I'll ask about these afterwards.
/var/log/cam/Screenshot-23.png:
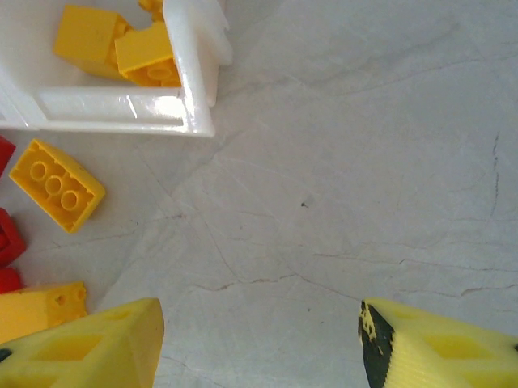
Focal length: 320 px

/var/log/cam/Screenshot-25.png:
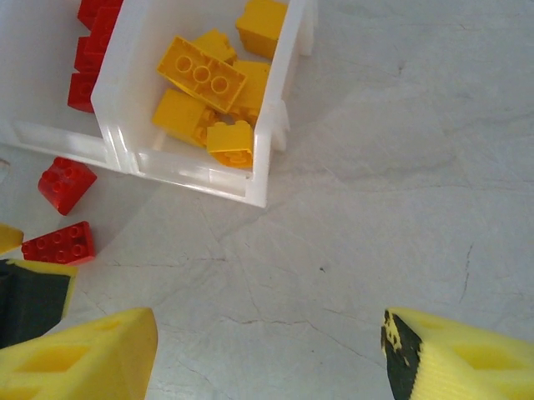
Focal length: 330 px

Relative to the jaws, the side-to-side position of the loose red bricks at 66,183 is 17.7 cm to the left.
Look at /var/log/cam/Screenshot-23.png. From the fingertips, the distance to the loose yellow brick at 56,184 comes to 18.1 cm.
